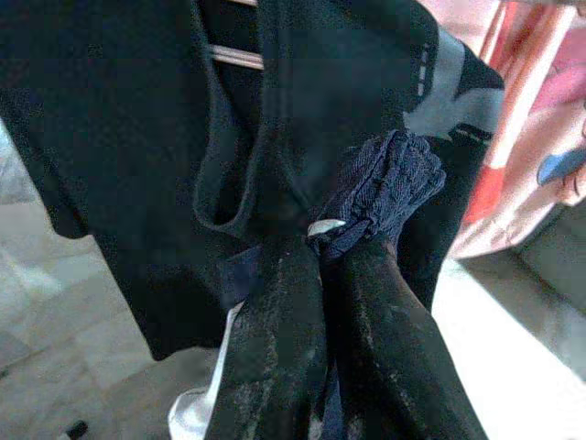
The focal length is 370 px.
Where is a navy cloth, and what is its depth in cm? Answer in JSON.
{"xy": [389, 176], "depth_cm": 8.9}
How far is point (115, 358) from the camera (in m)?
0.82
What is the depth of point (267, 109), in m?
0.23
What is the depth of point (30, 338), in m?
0.83
